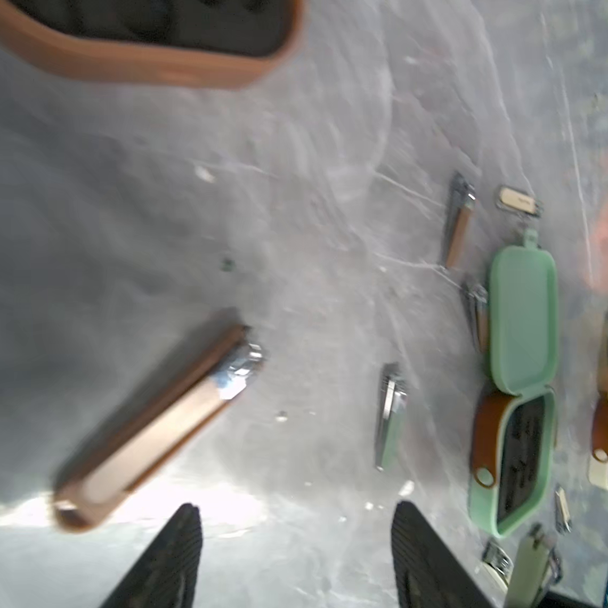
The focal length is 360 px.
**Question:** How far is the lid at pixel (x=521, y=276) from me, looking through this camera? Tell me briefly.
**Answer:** Estimated at 12 inches.

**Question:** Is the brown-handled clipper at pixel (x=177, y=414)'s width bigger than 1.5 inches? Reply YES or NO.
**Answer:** NO

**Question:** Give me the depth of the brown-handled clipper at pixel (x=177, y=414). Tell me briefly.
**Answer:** Looks like 5 inches.

